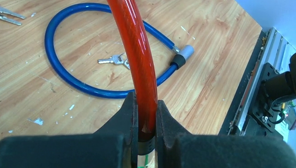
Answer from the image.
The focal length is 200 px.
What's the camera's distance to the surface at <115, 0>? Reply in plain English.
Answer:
Maybe 8 cm.
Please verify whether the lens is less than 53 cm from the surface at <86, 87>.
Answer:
yes
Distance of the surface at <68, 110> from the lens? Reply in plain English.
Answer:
Maybe 26 cm.
